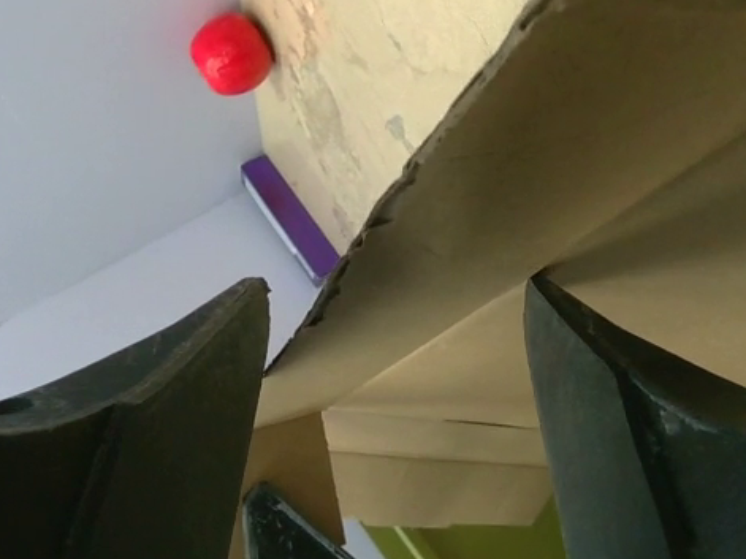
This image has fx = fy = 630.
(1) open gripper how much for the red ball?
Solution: 6.7 centimetres
